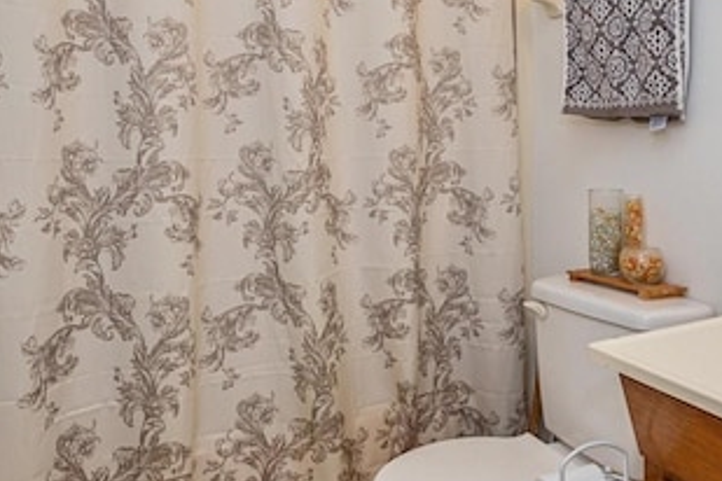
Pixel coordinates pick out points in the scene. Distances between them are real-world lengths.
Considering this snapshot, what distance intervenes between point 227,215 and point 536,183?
33.7 inches

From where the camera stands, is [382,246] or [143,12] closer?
[143,12]

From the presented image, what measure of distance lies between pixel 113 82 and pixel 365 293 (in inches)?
30.6

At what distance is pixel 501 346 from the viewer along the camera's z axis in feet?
6.39

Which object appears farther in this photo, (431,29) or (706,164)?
(431,29)

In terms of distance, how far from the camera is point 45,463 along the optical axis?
1.61 meters

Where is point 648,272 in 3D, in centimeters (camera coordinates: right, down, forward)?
(62, 7, 146)

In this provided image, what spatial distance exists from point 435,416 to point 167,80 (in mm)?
1111

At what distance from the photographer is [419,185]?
1836 millimetres

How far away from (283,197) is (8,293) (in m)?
0.59

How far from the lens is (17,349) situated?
60.7 inches

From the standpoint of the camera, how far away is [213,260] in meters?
1.69

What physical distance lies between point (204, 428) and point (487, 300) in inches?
30.4

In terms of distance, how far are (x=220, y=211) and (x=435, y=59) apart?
2.26 feet

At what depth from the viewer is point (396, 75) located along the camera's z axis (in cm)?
176

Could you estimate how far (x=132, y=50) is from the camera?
5.09ft

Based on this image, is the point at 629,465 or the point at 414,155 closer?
the point at 629,465

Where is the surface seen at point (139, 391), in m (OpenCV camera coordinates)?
(-0.47, 0.32, 1.66)

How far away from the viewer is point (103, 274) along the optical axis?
1604 mm

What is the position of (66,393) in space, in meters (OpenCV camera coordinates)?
(-0.60, 0.31, 1.61)

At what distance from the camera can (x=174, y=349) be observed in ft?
5.42
